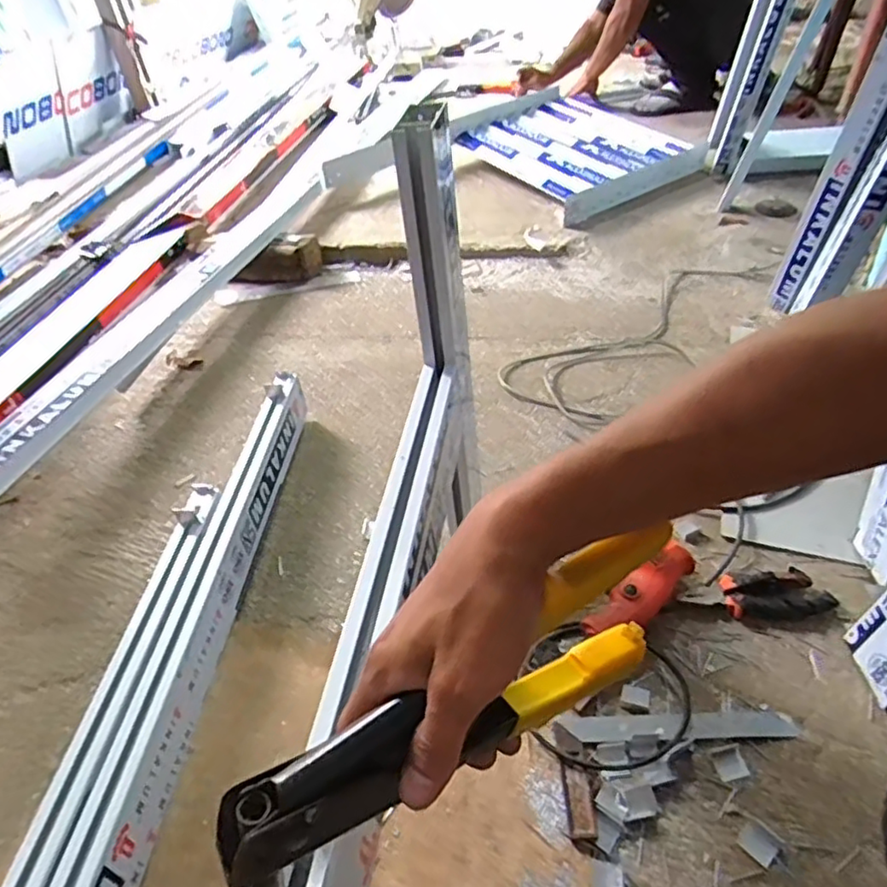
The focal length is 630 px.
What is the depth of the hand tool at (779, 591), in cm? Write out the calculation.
Edge pixels: (724, 604), (830, 593)
Real span across the line of sight: about 12.8 cm
Span in pixels = sqrt((830 - 724)^2 + (604 - 593)^2) = 107 px
Distance = focal length * real span / span in pixels = 630 * 12.8 / 107 = 75.4 cm
